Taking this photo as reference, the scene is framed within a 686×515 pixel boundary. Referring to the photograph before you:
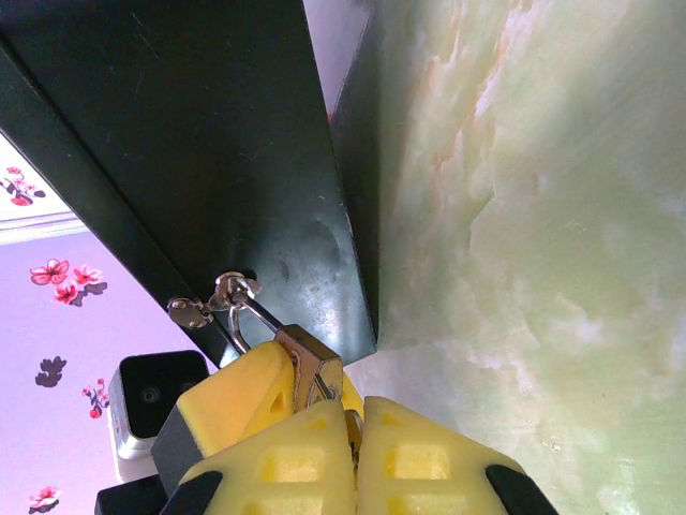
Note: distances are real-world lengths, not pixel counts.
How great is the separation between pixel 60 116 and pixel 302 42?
0.212ft

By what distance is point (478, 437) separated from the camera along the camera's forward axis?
184mm

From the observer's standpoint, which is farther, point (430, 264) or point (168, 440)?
point (430, 264)

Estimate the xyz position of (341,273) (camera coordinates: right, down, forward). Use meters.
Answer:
(-0.002, 0.007, 0.194)

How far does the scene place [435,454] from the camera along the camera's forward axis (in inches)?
2.77

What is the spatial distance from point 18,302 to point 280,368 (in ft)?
2.953

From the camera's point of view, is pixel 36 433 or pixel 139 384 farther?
pixel 36 433

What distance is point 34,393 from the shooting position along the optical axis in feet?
2.410

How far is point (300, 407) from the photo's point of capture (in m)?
0.125

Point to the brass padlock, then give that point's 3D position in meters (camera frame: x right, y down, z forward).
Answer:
(312, 363), at (-0.010, 0.031, 0.123)

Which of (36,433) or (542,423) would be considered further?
(36,433)

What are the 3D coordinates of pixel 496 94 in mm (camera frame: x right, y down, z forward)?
(49, -53, 134)

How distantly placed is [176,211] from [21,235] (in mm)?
917

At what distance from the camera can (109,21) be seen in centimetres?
9.6

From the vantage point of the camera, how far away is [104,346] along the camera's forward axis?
794 mm

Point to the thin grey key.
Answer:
(352, 432)

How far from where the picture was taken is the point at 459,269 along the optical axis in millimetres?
173

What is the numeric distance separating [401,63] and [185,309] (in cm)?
13.9

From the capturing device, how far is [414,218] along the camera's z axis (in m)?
0.199
